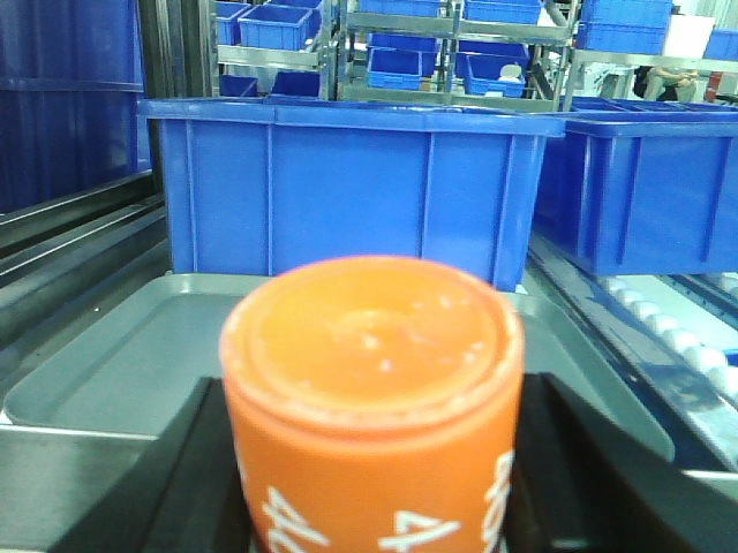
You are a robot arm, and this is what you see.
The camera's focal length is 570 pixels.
**What's the camera's distance to the shallow grey tray at pixel [104, 375]? In cm, please.**
Around 37.0 cm.

**In terms of distance from the camera, does the orange capacitor at pixel [371, 392] exceed the blue bin at pixel [346, 184]? (Y/N)**
N.

**How far does the surface at [294, 463] lie from the point of view of this shot? In cm, please.**
Around 6.8 cm.

**Give the depth of the surface at [133, 345] relative to the camera. In cm, please.**
Around 41.1 cm.

